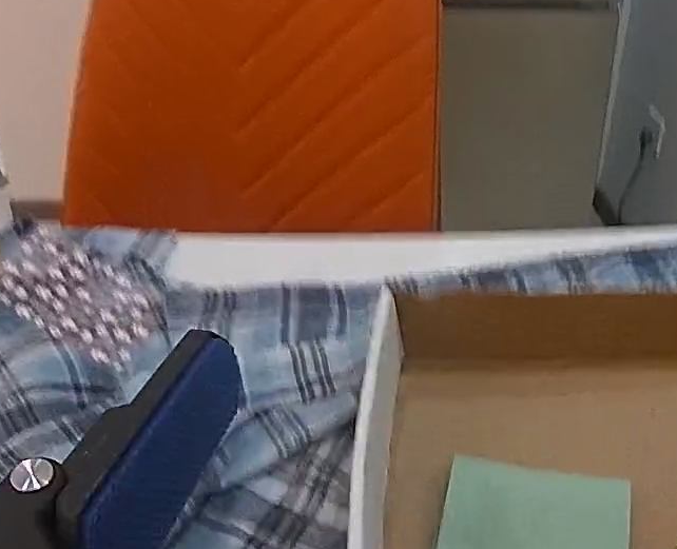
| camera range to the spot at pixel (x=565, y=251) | 372 millimeters |
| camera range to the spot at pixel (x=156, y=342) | 316 millimeters |
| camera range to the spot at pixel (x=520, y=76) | 942 millimeters |
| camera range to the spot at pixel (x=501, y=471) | 235 millimeters |
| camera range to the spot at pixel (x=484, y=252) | 376 millimeters |
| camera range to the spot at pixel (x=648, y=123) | 1319 millimeters |
